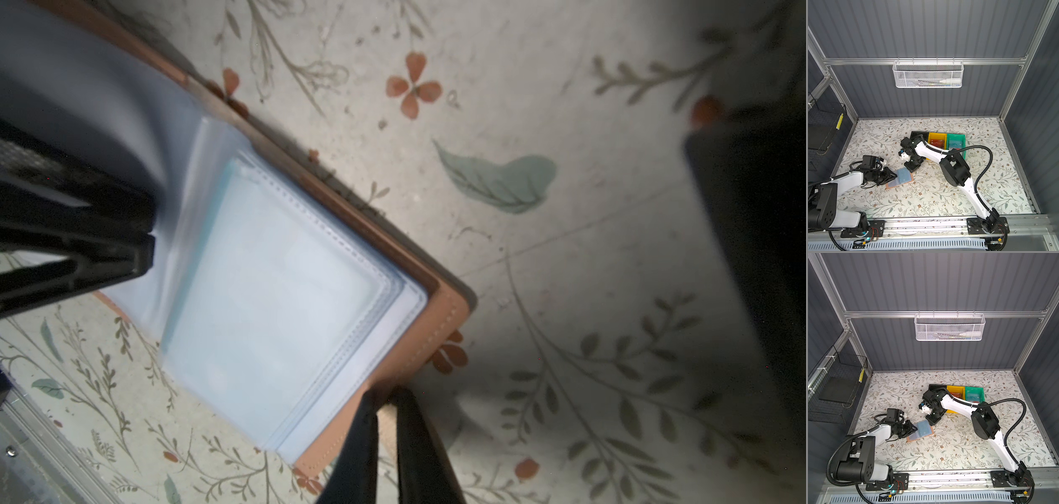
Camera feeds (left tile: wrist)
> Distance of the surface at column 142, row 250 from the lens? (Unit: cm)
Its depth is about 8.6 cm.
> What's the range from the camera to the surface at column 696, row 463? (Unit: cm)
7.6 cm, roughly.
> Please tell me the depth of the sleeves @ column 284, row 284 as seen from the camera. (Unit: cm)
Roughly 8.8 cm.
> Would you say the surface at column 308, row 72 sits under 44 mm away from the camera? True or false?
false
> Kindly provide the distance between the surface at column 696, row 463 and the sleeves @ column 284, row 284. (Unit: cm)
About 12.4 cm, straight-line.
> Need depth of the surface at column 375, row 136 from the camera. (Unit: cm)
Depth: 7.3 cm.
